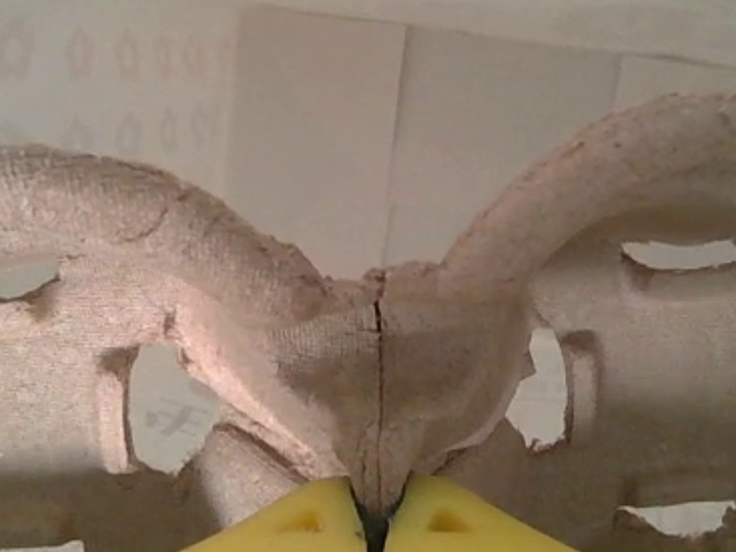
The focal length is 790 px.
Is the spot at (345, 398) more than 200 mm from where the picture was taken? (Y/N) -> N.
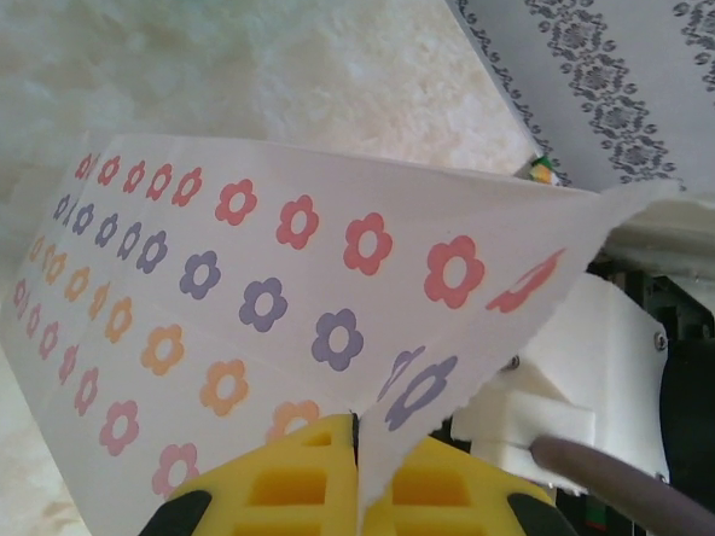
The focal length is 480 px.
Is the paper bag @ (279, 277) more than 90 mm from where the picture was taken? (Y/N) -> Y.
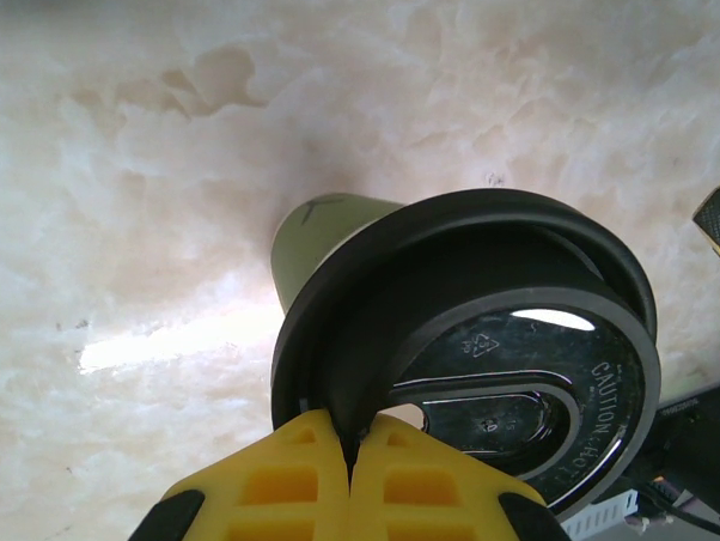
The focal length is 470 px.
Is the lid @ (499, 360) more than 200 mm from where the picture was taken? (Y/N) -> N.
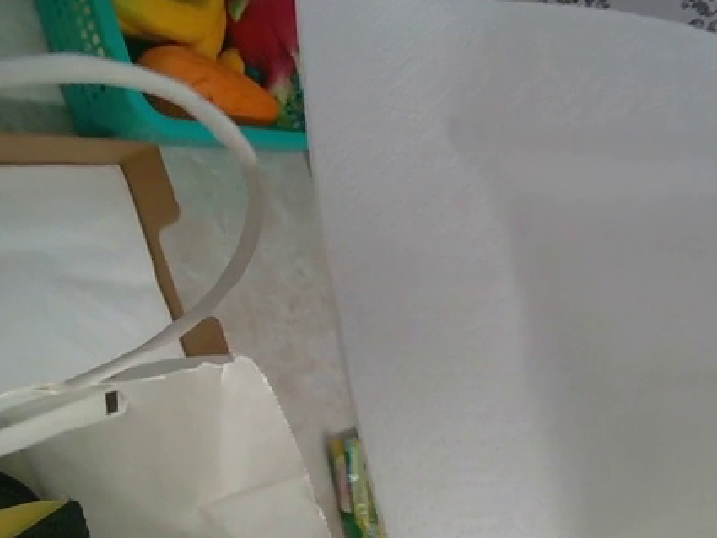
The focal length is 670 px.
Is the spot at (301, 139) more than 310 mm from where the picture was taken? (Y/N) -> Y.
